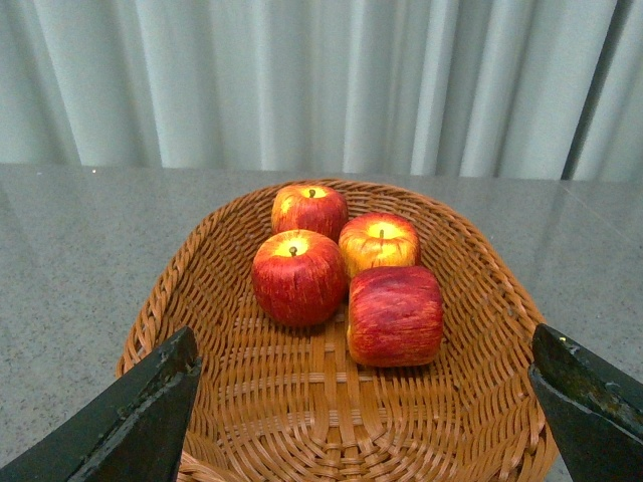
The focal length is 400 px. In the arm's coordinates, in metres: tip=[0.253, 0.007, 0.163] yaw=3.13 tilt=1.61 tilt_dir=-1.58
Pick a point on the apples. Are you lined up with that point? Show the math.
Apples: pixel (297, 277)
Spot straight below the gripper: below the image
Gap right in the image: about -0.023 m
Gap up in the image: about 0.153 m
Image right, in the arm's axes = (cos(yaw), sin(yaw)) = (cos(3.13), sin(3.13)) = (-1.000, 0.012)
Image up, in the arm's axes = (-sin(yaw), cos(yaw)) = (-0.012, -1.000)
Move = gap right * image right + gap up * image up = -0.023 * (-1.000, 0.012) + 0.153 * (-0.012, -1.000) = (0.021, -0.153) m
Goal = tip + move = (0.253, 0.007) + (0.021, -0.153) = (0.274, -0.146) m
Distance to move = sqrt(0.021^2 + (-0.153)^2) = 0.154 m
Lined up (within 0.02 m)? 0.154 >= 0.02, so no
